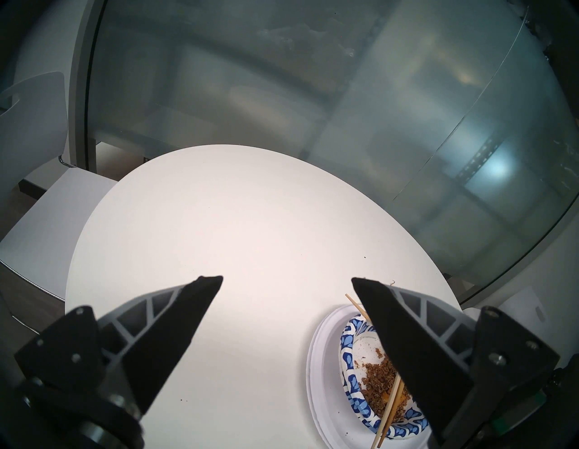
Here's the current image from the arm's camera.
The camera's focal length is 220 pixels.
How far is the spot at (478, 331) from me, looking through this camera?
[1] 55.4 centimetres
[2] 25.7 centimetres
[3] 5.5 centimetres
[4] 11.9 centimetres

3

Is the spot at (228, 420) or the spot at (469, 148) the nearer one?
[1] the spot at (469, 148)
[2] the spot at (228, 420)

2

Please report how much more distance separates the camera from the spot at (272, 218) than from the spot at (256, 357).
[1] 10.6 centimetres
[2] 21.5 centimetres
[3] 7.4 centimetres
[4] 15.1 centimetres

2

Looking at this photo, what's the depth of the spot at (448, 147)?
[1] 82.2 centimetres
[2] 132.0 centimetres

1

